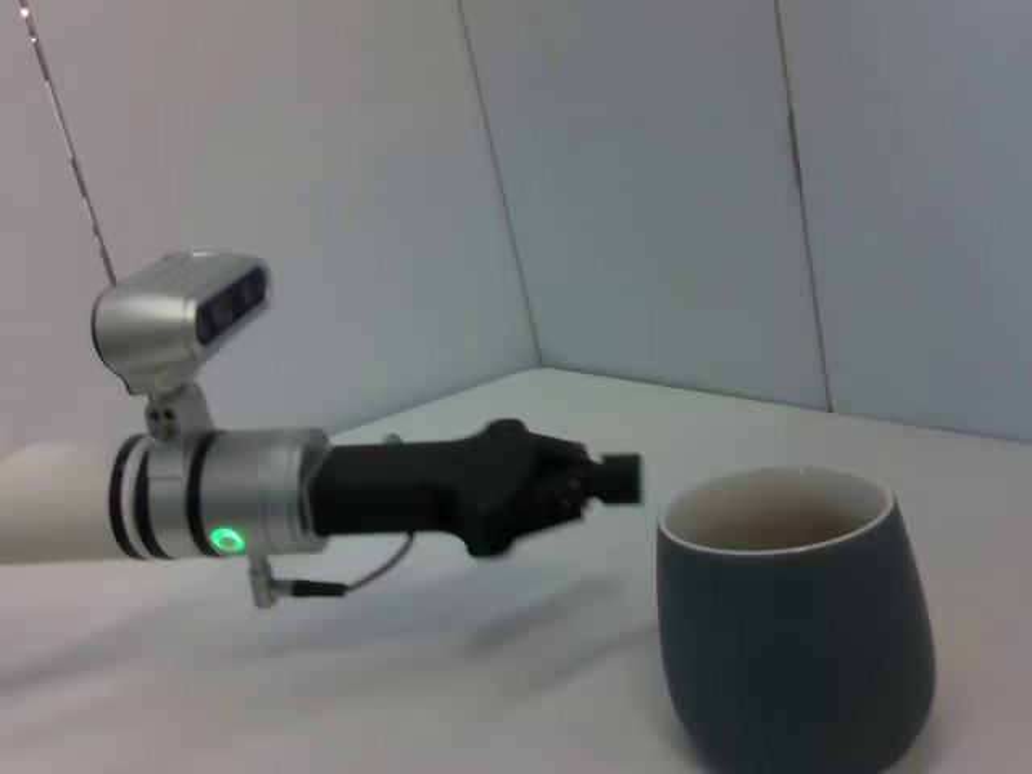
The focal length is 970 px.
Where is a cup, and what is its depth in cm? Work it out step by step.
Position in the image: (797, 629)
Edges: (660, 620), (927, 620)
Size in pixels = 927 − 660 = 267 px
Physical size ≈ 9.0 cm
Depth = focal length × physical size / size in pixels = 970 × 9.0 / 267 = 32.7 cm
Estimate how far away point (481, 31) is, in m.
0.938
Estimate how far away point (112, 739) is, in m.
0.463
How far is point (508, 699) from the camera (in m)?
0.425
